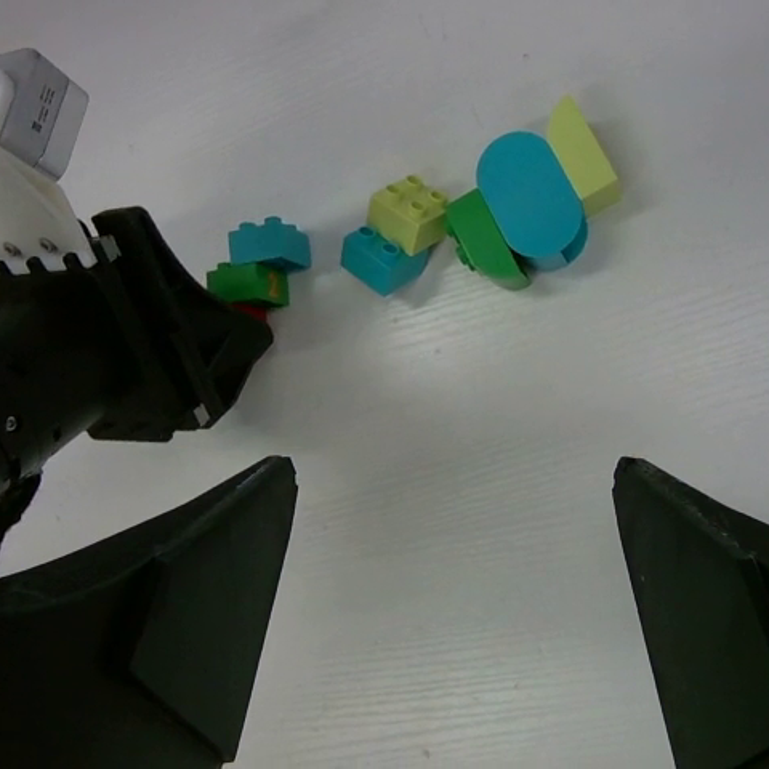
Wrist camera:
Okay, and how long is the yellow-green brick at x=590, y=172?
approx. 51 millimetres
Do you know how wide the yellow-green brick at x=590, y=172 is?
approx. 18 millimetres
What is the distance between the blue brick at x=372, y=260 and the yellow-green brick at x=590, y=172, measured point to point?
approx. 111 millimetres
